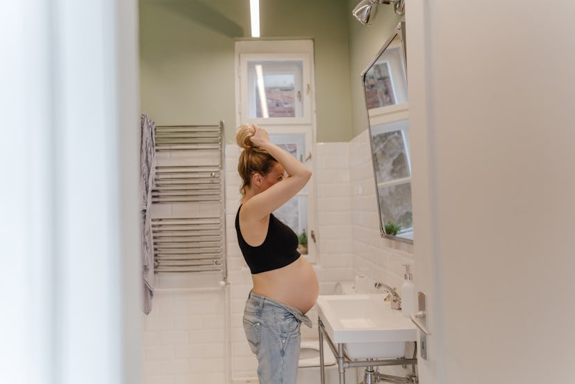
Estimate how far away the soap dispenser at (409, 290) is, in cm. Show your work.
Opposite edges: (407, 264), (409, 317)
Real span ≈ 23.7 cm
Span in pixels = √((409 - 407)² + (317 - 264)²) = 53 px
Focal length ≈ 410 px
Depth = focal length · real span / span in pixels = 410 · 23.7 / 53 = 183.3 cm
